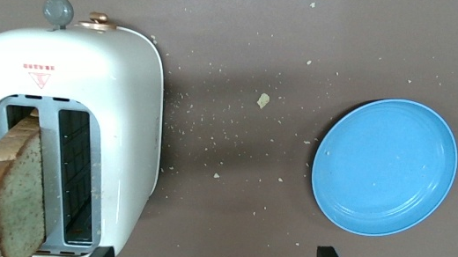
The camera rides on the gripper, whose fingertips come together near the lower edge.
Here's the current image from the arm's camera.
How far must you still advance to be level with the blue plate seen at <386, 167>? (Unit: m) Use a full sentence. Along where the gripper points, the separation between its tips and the blue plate seen at <386, 167> is 0.309 metres.
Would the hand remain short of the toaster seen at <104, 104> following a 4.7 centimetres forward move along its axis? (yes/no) Yes
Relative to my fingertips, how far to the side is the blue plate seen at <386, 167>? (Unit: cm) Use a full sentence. The lateral offset of the blue plate seen at <386, 167> from the gripper fingertips is 21.5 centimetres right.
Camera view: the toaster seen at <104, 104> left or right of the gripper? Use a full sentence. The toaster seen at <104, 104> is positioned to the gripper's left.
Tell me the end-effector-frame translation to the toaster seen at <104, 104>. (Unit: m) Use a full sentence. The fingertips will meet the toaster seen at <104, 104> after a gripper-frame move of 0.098 metres left, 0.068 metres up and 0.116 metres forward.
